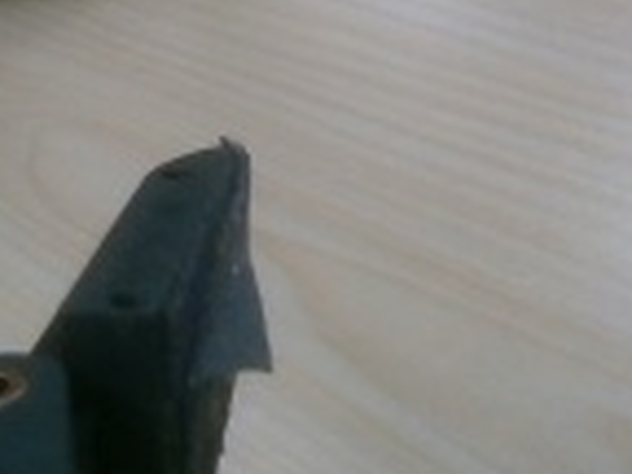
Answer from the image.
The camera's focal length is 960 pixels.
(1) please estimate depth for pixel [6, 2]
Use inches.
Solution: Roughly 12.0 in.
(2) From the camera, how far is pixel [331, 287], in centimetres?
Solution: Somewhere near 20.0 cm.
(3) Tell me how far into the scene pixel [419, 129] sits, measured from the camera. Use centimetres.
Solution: About 24.1 cm.
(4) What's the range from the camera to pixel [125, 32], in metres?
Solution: It's 0.287 m away.
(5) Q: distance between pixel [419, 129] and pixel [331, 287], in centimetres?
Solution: Roughly 6.1 cm in a straight line.
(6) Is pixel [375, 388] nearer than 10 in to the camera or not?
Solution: Yes
